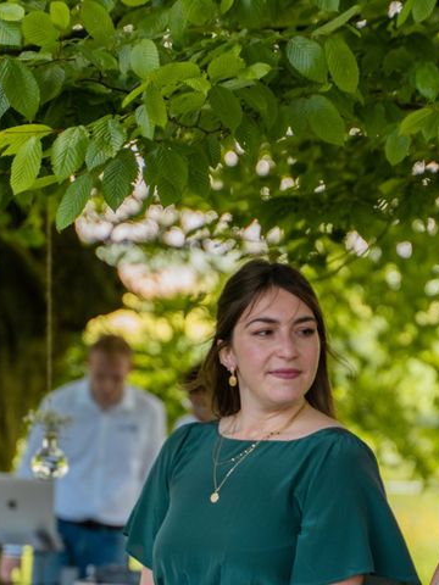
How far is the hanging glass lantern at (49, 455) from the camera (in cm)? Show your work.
Edge pixels: (49, 433), (49, 478)
True size ≈ 15.6 cm
Size in the image = 478 − 433 = 45 px
Focal length ≈ 2300 px
Distance = focal length × true size ÷ size in the image = 2300 × 15.6 ÷ 45 = 797.3 cm
